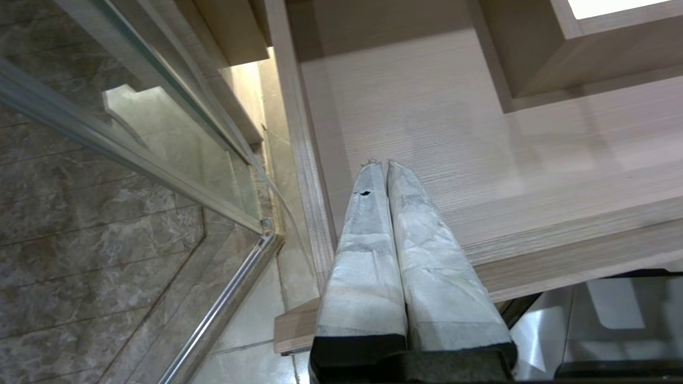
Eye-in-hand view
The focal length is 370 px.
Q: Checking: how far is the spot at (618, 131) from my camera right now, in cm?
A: 40.4
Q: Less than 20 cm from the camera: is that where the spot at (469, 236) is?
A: nope
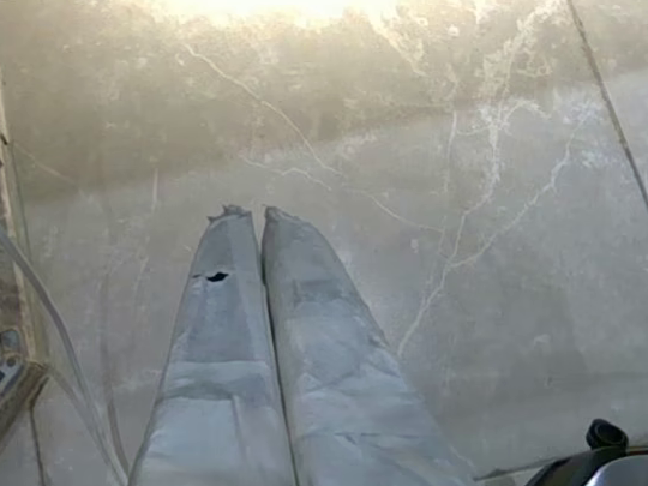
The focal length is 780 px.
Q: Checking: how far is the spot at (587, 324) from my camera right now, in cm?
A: 64.1
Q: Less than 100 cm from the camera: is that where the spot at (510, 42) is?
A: yep
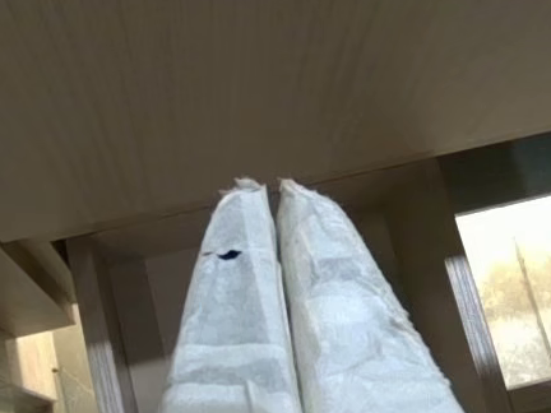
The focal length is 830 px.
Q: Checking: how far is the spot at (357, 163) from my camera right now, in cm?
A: 47.0
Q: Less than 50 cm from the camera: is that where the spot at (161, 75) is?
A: yep
